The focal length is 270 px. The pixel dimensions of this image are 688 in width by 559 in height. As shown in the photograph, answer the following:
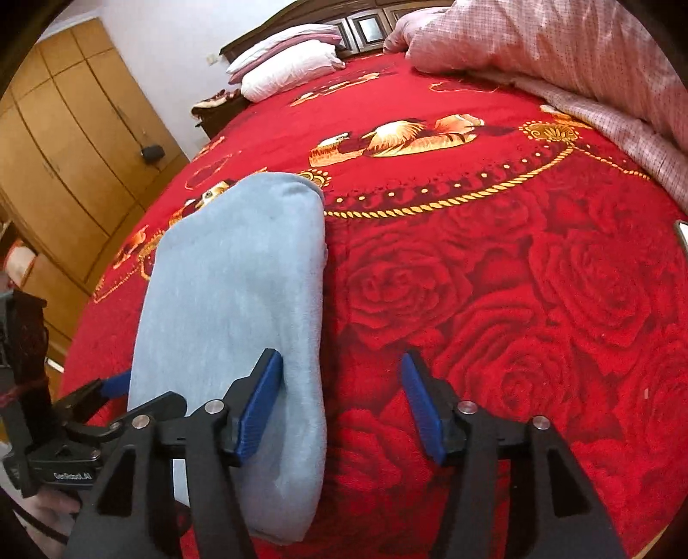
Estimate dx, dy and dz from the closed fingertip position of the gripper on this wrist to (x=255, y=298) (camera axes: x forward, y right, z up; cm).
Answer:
(0.4, -4.8, 3.1)

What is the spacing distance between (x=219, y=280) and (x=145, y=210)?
2.22 meters

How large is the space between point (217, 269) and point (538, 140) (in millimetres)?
304

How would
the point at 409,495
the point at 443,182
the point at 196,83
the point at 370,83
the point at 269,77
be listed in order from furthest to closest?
the point at 196,83 → the point at 269,77 → the point at 370,83 → the point at 443,182 → the point at 409,495

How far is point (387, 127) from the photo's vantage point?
279 millimetres

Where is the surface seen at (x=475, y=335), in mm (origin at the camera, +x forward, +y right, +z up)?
(114, 62, -22)

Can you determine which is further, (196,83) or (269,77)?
(196,83)

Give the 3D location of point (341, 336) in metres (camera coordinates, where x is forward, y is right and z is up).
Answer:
(0.140, -0.002, -0.026)

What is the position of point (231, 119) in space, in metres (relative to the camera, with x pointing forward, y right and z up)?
(1.468, -0.804, 1.196)

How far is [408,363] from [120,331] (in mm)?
336

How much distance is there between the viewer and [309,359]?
0.11 meters

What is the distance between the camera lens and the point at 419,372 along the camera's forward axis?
3.85 inches

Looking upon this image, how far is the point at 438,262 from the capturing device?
0.14m

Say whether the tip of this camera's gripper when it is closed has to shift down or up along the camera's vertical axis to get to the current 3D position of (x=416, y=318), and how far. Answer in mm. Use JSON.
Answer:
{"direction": "up", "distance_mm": 21}

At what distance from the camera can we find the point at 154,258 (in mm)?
318

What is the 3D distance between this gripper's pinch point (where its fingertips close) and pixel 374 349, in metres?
0.01

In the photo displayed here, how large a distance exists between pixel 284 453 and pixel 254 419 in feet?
0.10

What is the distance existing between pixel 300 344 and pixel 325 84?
1022 mm

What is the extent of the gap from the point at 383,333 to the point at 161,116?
288.2cm

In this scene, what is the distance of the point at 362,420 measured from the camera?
0.363 feet

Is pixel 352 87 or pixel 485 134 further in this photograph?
pixel 352 87

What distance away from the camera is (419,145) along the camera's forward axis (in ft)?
0.75

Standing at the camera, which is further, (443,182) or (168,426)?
(443,182)

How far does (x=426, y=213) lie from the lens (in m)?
0.17

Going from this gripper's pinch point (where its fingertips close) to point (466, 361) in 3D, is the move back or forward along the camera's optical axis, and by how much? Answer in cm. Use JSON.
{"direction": "back", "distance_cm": 2.0}

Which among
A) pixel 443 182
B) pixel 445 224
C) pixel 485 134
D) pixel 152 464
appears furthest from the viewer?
pixel 485 134

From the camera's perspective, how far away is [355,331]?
139mm
